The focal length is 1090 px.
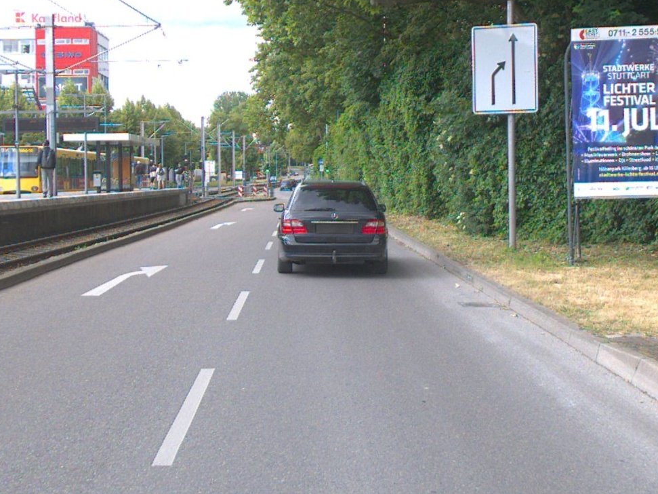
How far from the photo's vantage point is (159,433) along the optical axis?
6.87 m

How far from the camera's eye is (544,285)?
45.6ft

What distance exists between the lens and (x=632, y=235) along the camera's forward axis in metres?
21.3

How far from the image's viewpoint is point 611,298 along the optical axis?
489 inches

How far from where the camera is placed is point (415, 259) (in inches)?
814

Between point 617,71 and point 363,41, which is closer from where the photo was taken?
point 617,71

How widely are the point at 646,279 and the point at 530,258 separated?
3182mm

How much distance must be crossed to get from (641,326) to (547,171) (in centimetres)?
1323

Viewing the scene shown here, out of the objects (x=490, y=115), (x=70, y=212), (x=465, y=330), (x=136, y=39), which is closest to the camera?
(x=465, y=330)

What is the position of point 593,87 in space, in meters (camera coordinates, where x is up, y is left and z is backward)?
(2.47, -4.33, -17.65)

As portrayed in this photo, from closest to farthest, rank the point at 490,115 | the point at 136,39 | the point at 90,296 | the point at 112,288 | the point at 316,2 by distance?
the point at 90,296
the point at 112,288
the point at 490,115
the point at 316,2
the point at 136,39

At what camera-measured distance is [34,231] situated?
3319 cm

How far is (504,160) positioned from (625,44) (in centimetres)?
617

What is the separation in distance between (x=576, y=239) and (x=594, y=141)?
15.2 ft

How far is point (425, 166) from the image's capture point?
32856mm

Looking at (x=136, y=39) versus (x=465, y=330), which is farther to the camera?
(x=136, y=39)

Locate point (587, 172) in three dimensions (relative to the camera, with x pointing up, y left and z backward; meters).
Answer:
(1.16, -4.23, -17.78)

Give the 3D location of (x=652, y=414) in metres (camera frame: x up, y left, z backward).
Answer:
(-1.05, -2.12, -7.19)

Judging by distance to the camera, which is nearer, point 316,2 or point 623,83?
point 623,83

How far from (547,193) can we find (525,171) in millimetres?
663

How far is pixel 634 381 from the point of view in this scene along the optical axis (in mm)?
8325

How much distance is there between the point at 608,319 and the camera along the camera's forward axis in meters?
10.7

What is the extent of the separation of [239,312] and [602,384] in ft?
17.5
